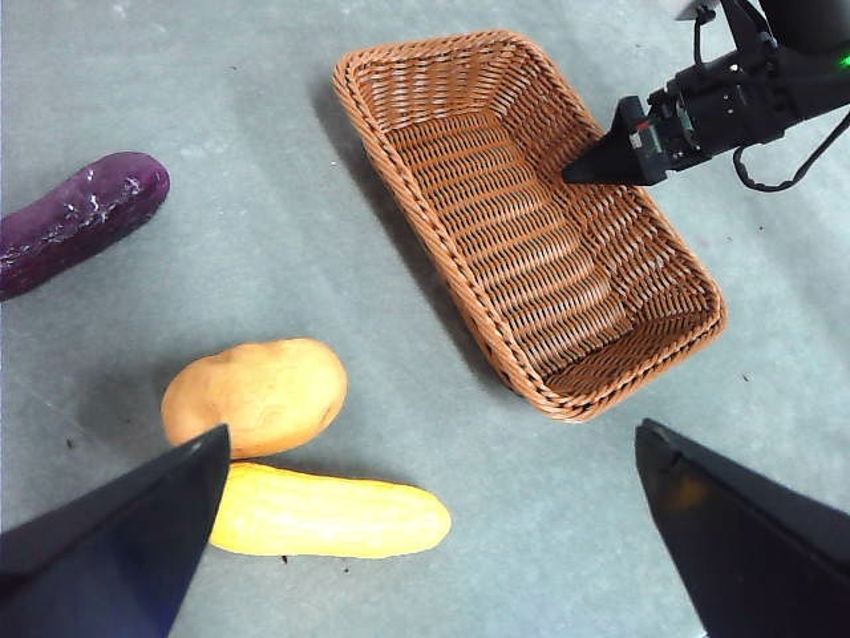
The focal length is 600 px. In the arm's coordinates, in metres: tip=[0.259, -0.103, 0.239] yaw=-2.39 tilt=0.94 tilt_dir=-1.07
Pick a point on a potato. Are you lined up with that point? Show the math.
Potato: pixel (279, 391)
Where the gripper would land if it went straight down: (296, 584)
Offset right in the picture: about -0.026 m
Offset up in the picture: about 0.080 m
Picture right, in the arm's axes = (cos(yaw), sin(yaw)) = (cos(-2.39), sin(-2.39)) = (-0.731, -0.683)
Picture up, in the arm's axes = (-sin(yaw), cos(yaw)) = (0.683, -0.731)
Move = offset right * picture right + offset up * picture up = -0.026 * (-0.731, -0.683) + 0.080 * (0.683, -0.731) = (0.074, -0.041) m
Target = tip + move = (0.259, -0.103) + (0.074, -0.041) = (0.333, -0.144) m
Length of the move = sqrt(0.074^2 + (-0.041)^2) = 0.085 m
Lined up (within 0.02 m)? 0.085 >= 0.02, so no
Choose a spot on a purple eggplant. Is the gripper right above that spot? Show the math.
Purple eggplant: pixel (116, 193)
Where the gripper would land if it went straight down: (296, 584)
Offset right in the picture: about -0.129 m
Offset up in the picture: about 0.194 m
Picture right, in the arm's axes = (cos(yaw), sin(yaw)) = (cos(-2.39), sin(-2.39)) = (-0.731, -0.683)
Picture up, in the arm's axes = (-sin(yaw), cos(yaw)) = (0.683, -0.731)
Move = offset right * picture right + offset up * picture up = -0.129 * (-0.731, -0.683) + 0.194 * (0.683, -0.731) = (0.227, -0.054) m
Target = tip + move = (0.259, -0.103) + (0.227, -0.054) = (0.486, -0.157) m
Length of the move = sqrt(0.227^2 + (-0.054)^2) = 0.233 m
Lined up (within 0.02 m)? 0.233 >= 0.02, so no
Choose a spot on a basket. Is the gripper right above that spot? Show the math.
Basket: pixel (579, 291)
Where the gripper would land if it went straight down: (296, 584)
Offset right in the picture: about 0.191 m
Offset up in the picture: about 0.214 m
Picture right, in the arm's axes = (cos(yaw), sin(yaw)) = (cos(-2.39), sin(-2.39)) = (-0.731, -0.683)
Picture up, in the arm's axes = (-sin(yaw), cos(yaw)) = (0.683, -0.731)
Move = offset right * picture right + offset up * picture up = 0.191 * (-0.731, -0.683) + 0.214 * (0.683, -0.731) = (0.007, -0.287) m
Target = tip + move = (0.259, -0.103) + (0.007, -0.287) = (0.266, -0.390) m
Length of the move = sqrt(0.007^2 + (-0.287)^2) = 0.287 m
Lined up (within 0.02 m)? 0.287 >= 0.02, so no
